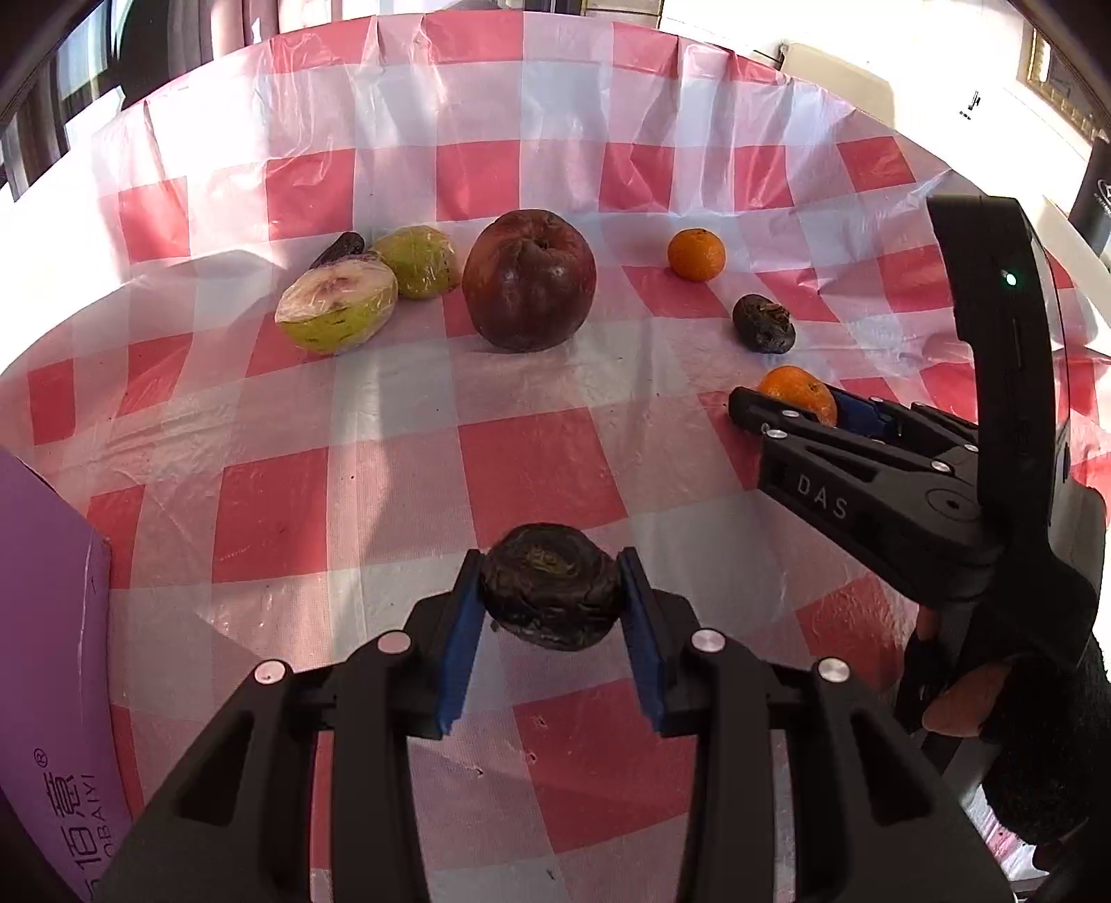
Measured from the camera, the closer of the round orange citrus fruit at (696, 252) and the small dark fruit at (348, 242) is the small dark fruit.
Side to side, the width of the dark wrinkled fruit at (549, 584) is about 3.6 centimetres.
